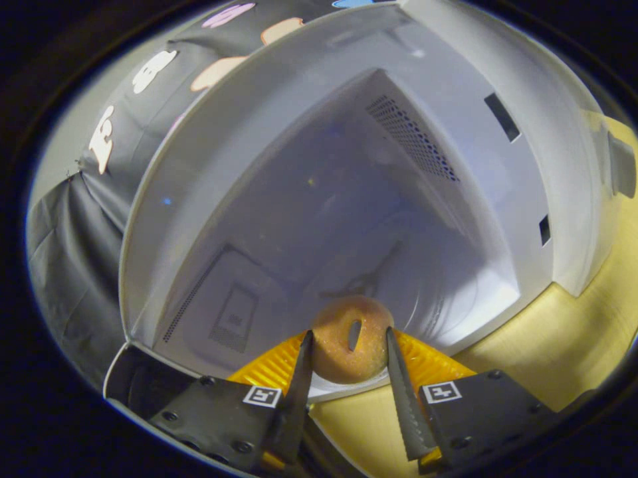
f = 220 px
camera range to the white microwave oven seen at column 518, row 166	2.2 in
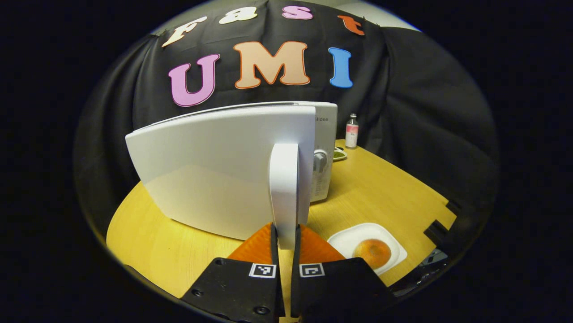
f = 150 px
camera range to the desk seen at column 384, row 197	12.4 in
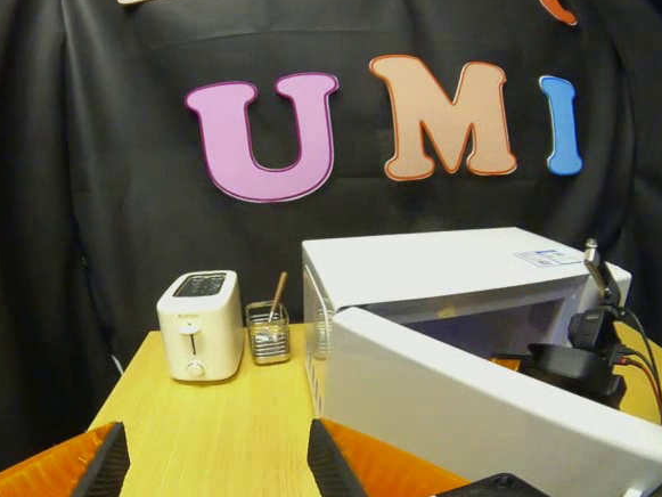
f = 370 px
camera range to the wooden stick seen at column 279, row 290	26.1 in
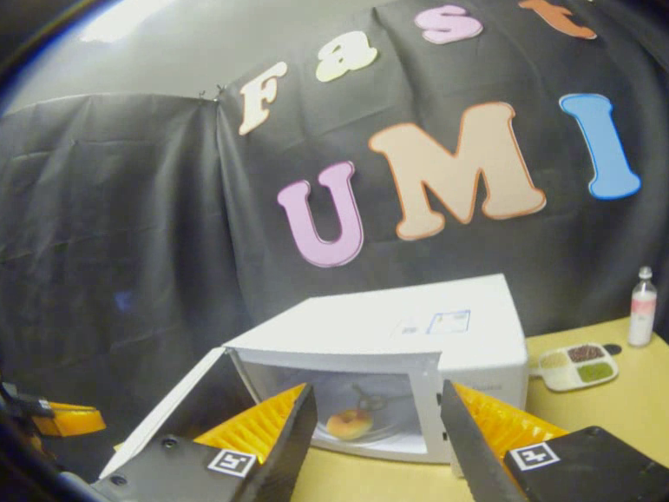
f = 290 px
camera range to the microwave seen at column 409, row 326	12.4 in
